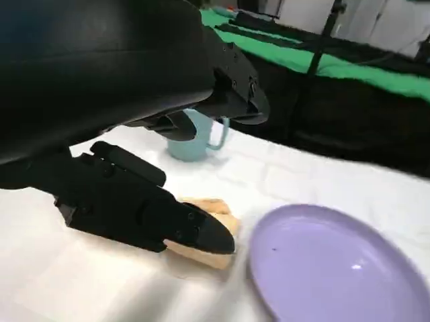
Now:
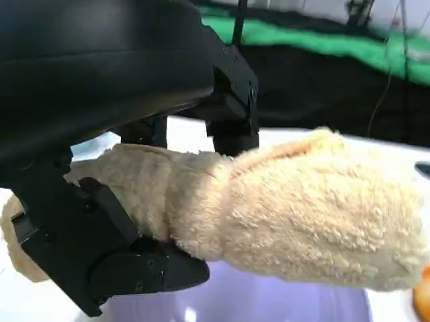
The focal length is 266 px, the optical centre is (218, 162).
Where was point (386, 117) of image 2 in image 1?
out of view
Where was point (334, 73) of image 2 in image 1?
[400, 112]
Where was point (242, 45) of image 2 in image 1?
[315, 75]
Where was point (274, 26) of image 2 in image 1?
[347, 60]
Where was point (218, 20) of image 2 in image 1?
[295, 49]
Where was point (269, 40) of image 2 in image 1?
[341, 74]
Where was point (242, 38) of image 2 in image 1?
[317, 69]
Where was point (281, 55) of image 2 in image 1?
[351, 88]
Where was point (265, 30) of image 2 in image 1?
[338, 64]
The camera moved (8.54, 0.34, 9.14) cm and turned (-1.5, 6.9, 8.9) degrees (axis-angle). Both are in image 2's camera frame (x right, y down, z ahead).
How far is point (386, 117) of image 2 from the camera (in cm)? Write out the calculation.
Match in image 1: out of view, so can't triangulate
Depth by eye: about 69.2 cm
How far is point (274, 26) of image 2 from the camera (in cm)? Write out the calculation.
Match in image 1: (347, 60)
Lens distortion: small
Without the rotation = (347, 60) rotated by (1.5, -6.9, -8.9) degrees = (294, 41)
Shift in x = 294 - 274 = 20 px
Pixels from centre = 294 - 218 = 76 px
Depth = (focal length * move right - pixels from centre * move ahead) / shift = (266 * 8.54 - 76 * 9.14) / 20 = (2271.64 - 694.64) / 20 = 1577 / 20 = 78.8 cm
